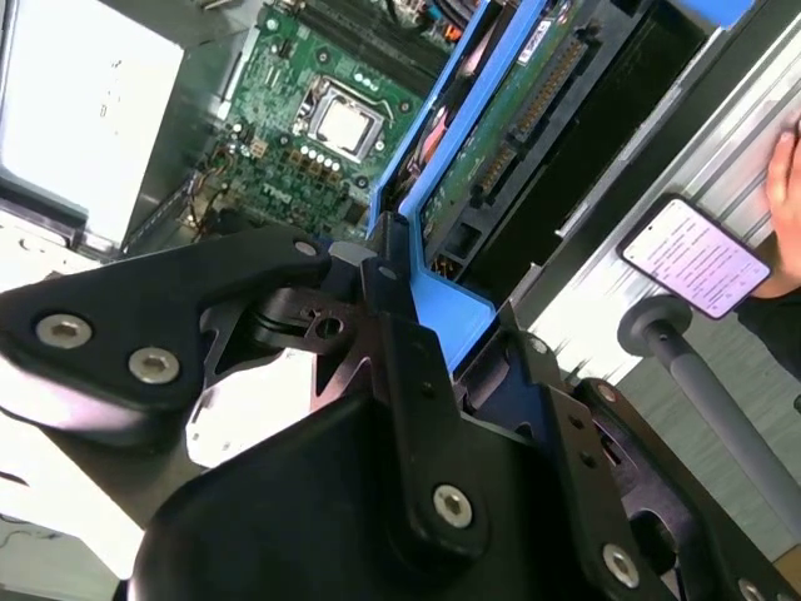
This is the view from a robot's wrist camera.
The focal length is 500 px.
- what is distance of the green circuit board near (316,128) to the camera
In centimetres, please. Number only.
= 40.8
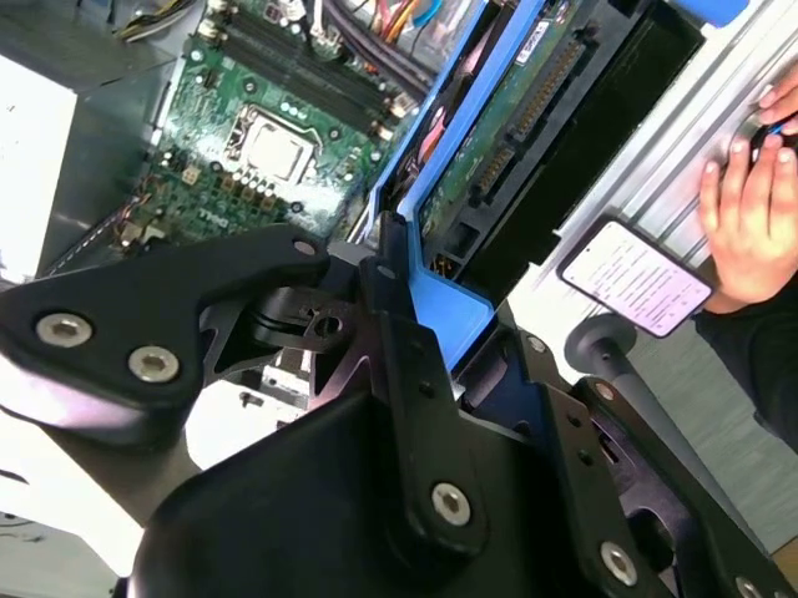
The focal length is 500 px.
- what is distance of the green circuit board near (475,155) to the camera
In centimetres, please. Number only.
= 13.6
